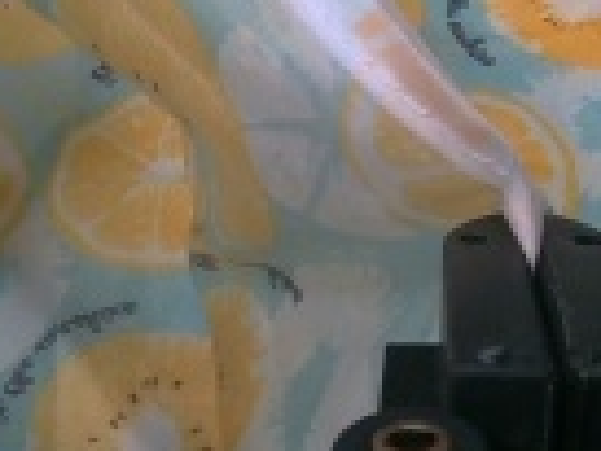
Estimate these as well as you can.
(1) From the viewpoint of this shot, is the point at (221, 85) under 10 cm away? Write 1 for yes and 0 for no.
Solution: 0
(2) How distant is the point at (138, 396) from the point at (502, 63)?
Solution: About 11.0 cm
(3) how far past the point at (190, 361) is the point at (502, 63), depth-wise
Solution: About 3.4 cm
(4) Please compare the point at (54, 76) and the point at (81, 413) and say which is nearer to the camera.
Solution: The point at (81, 413)
(5) i need the depth for the point at (576, 28)
Solution: About 22.2 cm
(6) What's the depth of the point at (138, 396) in this frame?
Solution: About 18.5 cm
(7) Between the point at (190, 361) and the point at (221, 85), how far is it?
Solution: About 6.8 cm
